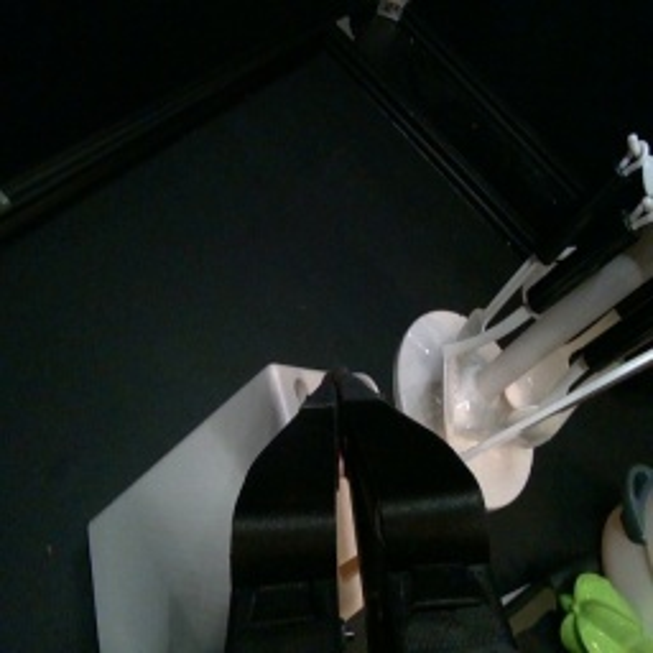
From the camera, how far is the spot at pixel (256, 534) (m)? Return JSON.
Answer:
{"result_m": 0.071}
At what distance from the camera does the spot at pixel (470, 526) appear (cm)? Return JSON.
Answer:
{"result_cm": 7.3}
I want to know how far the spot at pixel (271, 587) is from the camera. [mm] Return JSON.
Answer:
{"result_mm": 71}
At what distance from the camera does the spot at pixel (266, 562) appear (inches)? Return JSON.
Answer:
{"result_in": 2.8}
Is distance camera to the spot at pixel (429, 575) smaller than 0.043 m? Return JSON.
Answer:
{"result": false}
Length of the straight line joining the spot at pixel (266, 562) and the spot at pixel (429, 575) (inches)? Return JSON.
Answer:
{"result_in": 1.2}
